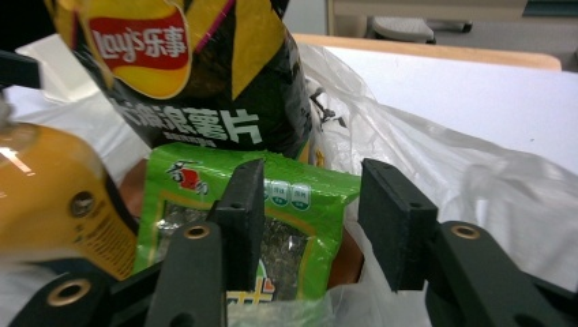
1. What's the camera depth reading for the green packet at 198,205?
5.7 inches
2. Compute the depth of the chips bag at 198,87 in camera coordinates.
5.8 inches
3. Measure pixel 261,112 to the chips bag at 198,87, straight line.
1.3 inches
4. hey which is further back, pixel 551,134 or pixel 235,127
pixel 551,134
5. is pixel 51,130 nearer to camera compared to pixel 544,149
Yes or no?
yes
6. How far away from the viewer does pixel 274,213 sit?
5.3 inches
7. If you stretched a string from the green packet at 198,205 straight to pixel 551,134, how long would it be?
12.8 inches
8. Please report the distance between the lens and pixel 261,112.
5.8 inches
